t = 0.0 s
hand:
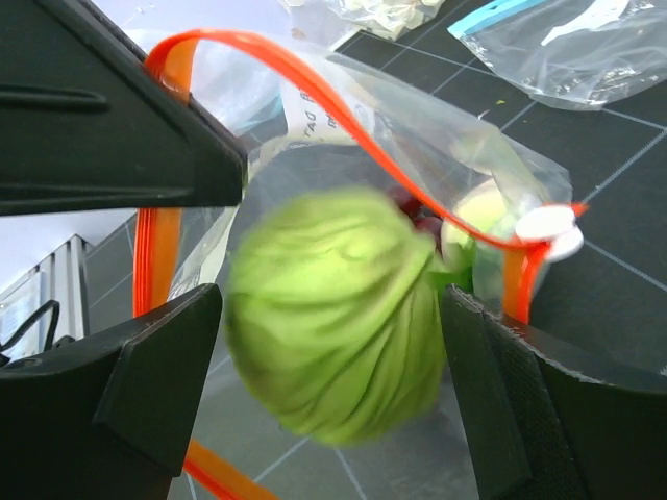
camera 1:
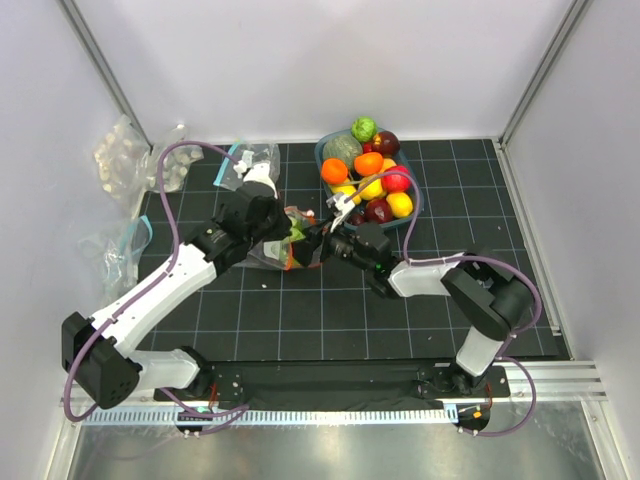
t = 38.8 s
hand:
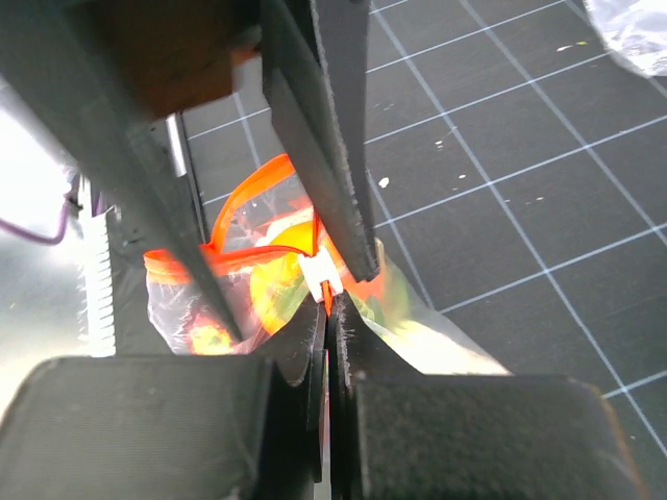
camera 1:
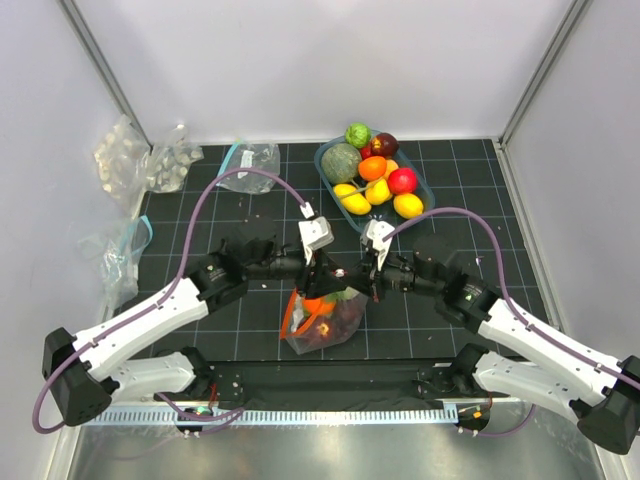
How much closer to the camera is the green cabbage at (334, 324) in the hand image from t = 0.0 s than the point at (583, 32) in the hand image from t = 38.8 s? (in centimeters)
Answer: 34.9 centimeters
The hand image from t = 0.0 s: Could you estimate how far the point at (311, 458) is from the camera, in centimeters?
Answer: 27.1 centimeters
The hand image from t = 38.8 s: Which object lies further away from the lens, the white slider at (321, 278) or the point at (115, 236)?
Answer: the point at (115, 236)
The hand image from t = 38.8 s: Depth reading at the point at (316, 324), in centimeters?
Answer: 10.4 centimeters
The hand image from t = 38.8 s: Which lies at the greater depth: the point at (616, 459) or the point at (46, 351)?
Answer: the point at (46, 351)
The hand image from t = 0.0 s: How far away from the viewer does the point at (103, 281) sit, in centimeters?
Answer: 51.4 centimeters
